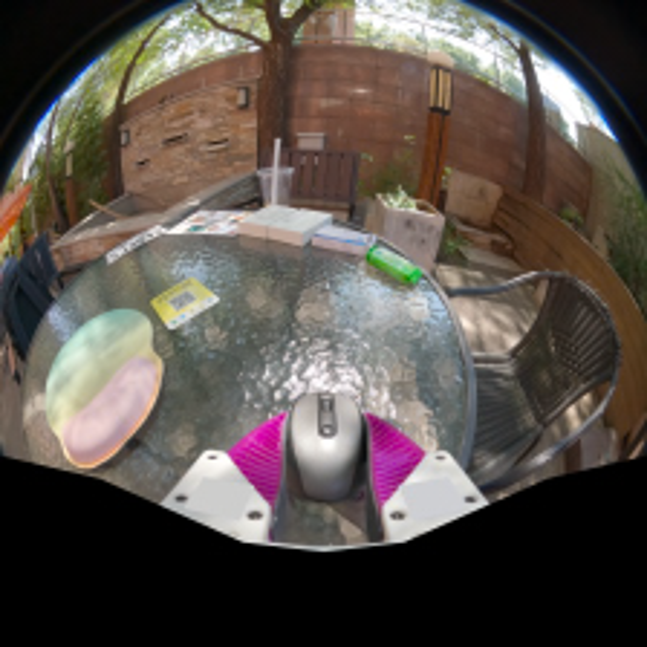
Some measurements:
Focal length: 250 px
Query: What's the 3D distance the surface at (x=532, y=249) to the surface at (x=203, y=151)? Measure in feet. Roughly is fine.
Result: Approx. 14 feet.
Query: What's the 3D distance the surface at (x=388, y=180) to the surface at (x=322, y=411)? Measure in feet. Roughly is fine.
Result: Approx. 11 feet.
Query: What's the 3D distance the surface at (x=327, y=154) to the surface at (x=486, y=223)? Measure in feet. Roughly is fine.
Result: Approx. 10 feet.
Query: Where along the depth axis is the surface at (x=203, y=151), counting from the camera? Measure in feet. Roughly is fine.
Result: Approx. 8 feet.
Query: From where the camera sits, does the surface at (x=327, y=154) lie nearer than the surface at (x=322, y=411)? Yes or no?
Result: No.
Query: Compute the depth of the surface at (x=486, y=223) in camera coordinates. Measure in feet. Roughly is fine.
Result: Approx. 9 feet.
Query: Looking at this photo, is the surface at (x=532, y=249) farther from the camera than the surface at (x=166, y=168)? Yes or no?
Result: No.
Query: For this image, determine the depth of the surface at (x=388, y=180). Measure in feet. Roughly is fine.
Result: Approx. 9 feet.
